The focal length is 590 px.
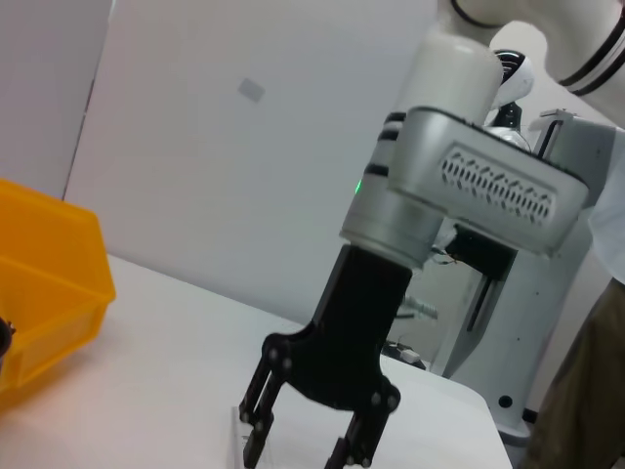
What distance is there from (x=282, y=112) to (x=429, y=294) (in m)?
1.837

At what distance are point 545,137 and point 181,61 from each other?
59.18 inches

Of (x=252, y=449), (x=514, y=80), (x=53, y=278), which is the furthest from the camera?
(x=514, y=80)

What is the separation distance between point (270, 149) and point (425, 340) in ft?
6.234

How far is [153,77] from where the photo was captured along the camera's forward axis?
0.759 m

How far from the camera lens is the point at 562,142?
73.96 inches

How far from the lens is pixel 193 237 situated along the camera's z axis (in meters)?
0.790

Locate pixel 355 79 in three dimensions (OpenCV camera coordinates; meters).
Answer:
(0.061, -0.195, 0.736)

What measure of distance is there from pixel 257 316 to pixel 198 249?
0.126m

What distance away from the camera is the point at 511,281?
6.287 ft

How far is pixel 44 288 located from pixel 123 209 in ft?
1.040

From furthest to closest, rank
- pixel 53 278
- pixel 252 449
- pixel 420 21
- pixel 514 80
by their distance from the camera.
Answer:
pixel 514 80 → pixel 420 21 → pixel 53 278 → pixel 252 449

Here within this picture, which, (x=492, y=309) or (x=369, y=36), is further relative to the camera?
(x=492, y=309)

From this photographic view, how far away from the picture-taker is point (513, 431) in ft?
6.510

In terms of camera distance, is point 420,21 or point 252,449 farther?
point 420,21

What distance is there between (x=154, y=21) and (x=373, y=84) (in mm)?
283

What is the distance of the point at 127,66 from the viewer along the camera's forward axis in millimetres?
760

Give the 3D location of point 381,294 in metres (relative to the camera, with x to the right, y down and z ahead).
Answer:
(0.044, 0.033, 0.346)

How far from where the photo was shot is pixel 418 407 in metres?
0.634

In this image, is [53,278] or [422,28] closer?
[53,278]

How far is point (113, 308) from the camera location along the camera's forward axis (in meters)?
0.628

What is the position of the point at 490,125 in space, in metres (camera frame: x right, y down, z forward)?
(0.623, -0.378, 2.020)

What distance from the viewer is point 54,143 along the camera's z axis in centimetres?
74.1
